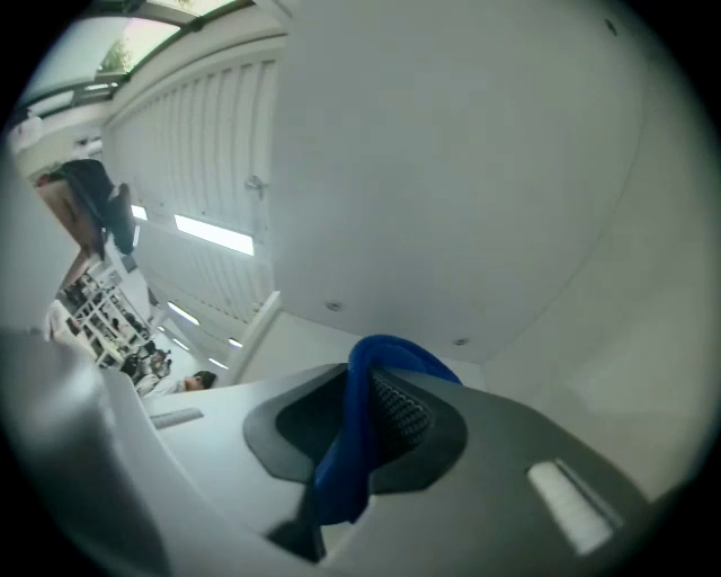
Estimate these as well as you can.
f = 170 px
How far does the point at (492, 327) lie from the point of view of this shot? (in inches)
5.2 in
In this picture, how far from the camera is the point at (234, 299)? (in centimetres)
243.0 cm
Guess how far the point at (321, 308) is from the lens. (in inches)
6.0 in
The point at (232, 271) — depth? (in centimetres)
202.4 cm
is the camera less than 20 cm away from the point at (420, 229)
yes
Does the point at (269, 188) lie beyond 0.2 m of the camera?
no
